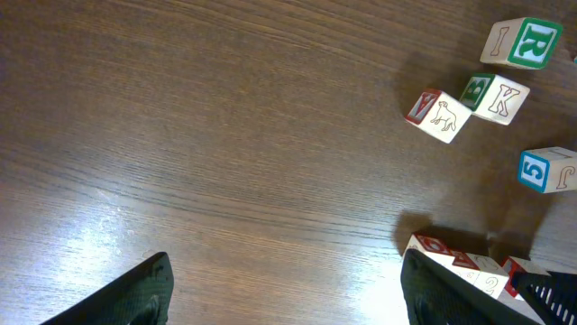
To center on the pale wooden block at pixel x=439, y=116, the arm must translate right.
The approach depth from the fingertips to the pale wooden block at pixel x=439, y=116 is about 143 mm.
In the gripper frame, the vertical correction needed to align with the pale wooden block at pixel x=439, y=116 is 7 mm up.
